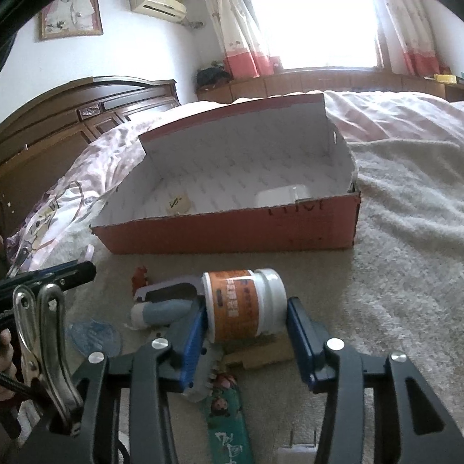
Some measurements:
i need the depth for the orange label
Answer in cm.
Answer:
11 cm
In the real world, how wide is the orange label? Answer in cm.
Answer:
2 cm
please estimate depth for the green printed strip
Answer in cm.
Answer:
9 cm
